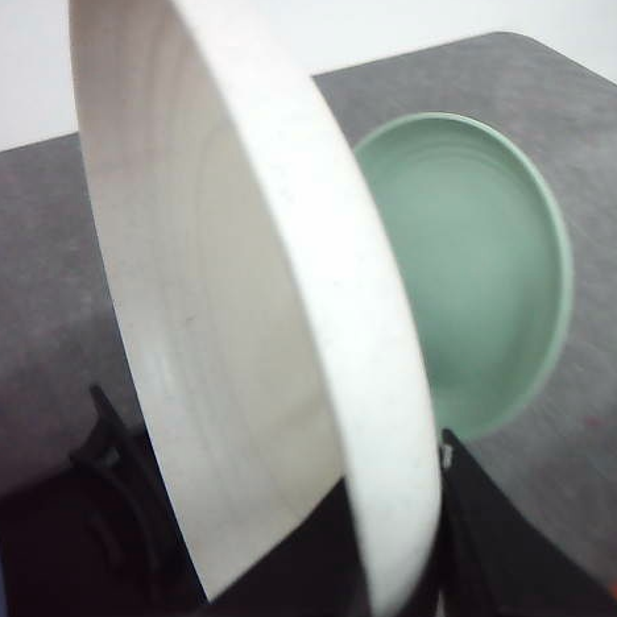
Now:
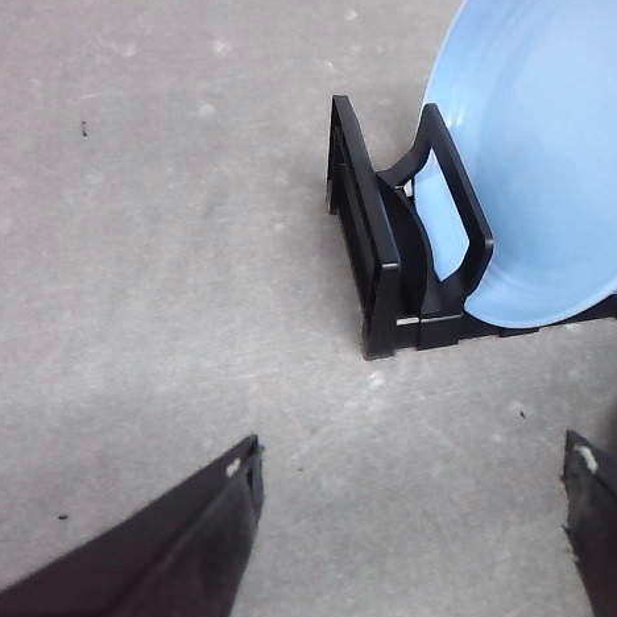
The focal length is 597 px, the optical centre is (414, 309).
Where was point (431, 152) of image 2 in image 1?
out of view
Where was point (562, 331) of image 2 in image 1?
out of view
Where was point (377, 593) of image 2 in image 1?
out of view
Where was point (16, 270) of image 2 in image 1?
out of view
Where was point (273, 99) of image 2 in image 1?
out of view
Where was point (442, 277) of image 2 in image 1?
out of view
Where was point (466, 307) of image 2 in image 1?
out of view
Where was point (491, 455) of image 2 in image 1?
out of view
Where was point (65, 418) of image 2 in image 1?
out of view
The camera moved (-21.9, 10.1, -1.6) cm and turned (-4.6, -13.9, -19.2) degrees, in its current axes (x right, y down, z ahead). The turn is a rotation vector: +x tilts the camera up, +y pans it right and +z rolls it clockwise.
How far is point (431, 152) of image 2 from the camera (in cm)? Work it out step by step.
Match in image 1: out of view, so can't triangulate
Depth ≈ 35.5 cm
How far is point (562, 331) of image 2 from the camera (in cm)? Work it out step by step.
Match in image 1: out of view, so can't triangulate
Depth ≈ 35.9 cm
